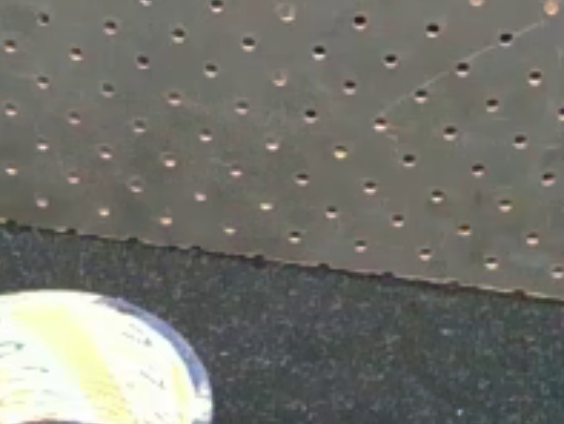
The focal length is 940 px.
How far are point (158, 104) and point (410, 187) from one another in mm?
99

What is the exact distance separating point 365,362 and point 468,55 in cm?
11.2

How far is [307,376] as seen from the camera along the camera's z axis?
32.5 centimetres

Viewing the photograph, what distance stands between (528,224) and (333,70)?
9.5 cm

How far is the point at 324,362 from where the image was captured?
0.33 m

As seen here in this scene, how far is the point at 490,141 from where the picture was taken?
342 mm

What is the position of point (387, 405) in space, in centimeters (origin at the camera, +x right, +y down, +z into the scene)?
(3.4, 6.4, 31.9)

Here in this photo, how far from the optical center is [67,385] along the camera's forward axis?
0.934 feet

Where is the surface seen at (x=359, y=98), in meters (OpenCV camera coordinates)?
(0.027, -0.041, 0.338)

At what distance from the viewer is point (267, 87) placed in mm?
339

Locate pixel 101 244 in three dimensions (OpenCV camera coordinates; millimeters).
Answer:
(-73, 13, 376)

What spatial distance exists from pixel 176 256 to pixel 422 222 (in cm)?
9.7

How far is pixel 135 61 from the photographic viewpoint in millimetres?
339

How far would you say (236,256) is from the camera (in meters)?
0.38

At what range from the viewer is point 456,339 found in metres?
0.35

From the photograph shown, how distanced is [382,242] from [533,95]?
0.262ft

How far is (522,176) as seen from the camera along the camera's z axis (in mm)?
348

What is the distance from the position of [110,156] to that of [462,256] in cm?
14.1
